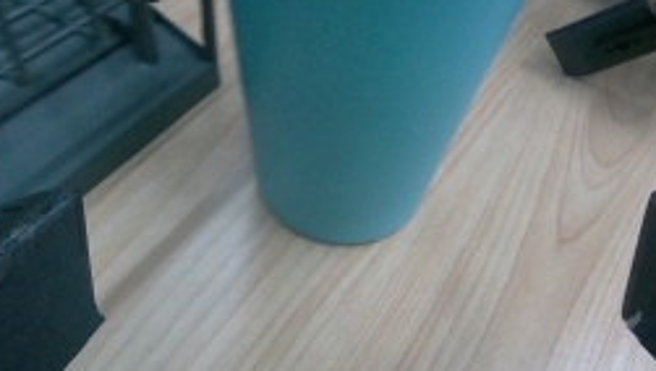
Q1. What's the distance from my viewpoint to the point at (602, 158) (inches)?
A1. 8.9 in

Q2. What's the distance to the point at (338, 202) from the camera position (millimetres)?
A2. 167 mm

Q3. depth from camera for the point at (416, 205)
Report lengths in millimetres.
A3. 188 mm

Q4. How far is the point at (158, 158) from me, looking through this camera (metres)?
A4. 0.206 m

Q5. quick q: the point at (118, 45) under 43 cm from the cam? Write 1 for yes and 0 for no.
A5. 1

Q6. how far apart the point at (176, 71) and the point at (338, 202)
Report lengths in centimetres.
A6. 9.1 cm

